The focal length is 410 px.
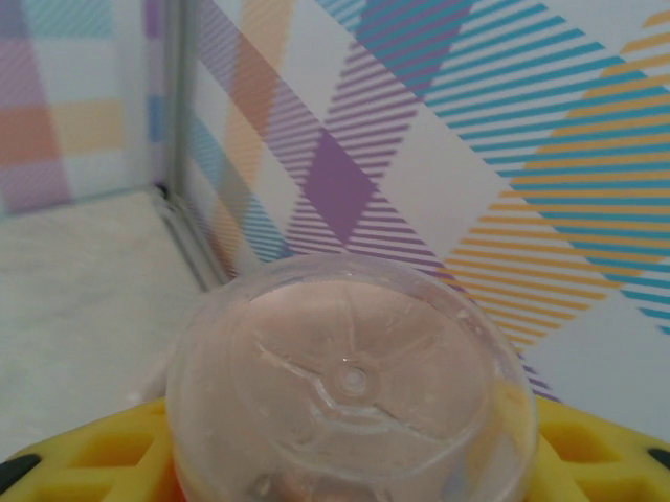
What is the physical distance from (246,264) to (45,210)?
0.32 meters

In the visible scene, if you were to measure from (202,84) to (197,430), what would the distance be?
1.948 ft

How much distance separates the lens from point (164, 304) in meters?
0.60

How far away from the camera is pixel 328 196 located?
427 mm

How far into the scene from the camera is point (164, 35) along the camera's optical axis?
1.787ft

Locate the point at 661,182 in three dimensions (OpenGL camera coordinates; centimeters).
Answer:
(16.4, 3.5, -20.2)

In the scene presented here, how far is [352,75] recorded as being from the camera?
0.35 metres

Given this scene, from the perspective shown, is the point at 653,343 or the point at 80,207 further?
the point at 80,207

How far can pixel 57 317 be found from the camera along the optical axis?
0.54m

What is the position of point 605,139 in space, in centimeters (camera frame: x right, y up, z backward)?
(14.5, 6.0, -21.5)

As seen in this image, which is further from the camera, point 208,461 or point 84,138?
point 84,138

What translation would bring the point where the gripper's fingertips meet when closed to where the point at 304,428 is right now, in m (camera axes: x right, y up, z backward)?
(-0.006, 0.008, 0.029)

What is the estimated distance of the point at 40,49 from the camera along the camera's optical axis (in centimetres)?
48.4

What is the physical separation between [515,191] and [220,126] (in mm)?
434

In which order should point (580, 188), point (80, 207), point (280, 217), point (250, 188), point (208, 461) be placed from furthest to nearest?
1. point (80, 207)
2. point (250, 188)
3. point (280, 217)
4. point (580, 188)
5. point (208, 461)

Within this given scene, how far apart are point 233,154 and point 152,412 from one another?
0.53 meters

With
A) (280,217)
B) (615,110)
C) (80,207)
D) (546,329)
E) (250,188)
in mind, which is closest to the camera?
(615,110)

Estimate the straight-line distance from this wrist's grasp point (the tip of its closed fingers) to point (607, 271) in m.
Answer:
0.21

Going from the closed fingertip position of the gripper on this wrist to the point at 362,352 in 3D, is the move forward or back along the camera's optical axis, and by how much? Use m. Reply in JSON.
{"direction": "back", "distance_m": 0.018}

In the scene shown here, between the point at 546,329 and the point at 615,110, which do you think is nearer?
the point at 615,110

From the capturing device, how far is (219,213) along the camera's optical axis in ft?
2.22

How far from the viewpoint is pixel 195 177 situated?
71.1 centimetres

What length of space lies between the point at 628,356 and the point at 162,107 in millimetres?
655

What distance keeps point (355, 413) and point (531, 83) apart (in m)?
0.24

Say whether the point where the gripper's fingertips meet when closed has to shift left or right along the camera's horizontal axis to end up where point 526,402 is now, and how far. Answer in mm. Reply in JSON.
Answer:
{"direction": "right", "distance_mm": 31}

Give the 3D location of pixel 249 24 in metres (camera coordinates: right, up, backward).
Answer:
(-0.087, 0.246, -0.440)

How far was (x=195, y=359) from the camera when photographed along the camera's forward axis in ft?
0.24
